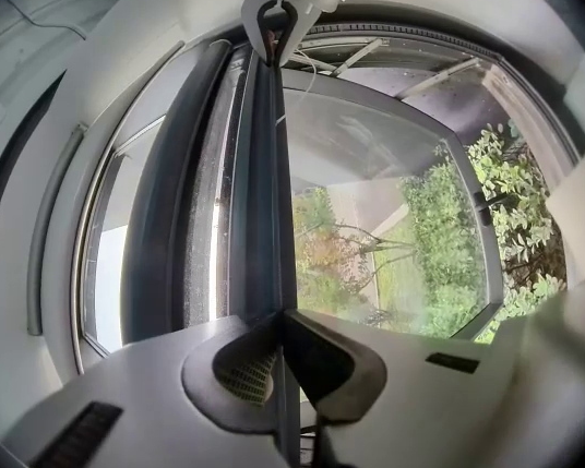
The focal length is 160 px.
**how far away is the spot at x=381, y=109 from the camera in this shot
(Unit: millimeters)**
About 397 millimeters

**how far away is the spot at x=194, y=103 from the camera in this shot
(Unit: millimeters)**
About 149 millimeters

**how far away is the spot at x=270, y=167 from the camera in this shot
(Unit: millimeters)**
About 128 millimeters

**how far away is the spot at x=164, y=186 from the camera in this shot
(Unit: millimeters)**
About 122 millimeters

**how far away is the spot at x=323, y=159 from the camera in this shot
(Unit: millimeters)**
About 681 millimeters

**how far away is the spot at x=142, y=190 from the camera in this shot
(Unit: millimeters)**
About 116 millimeters

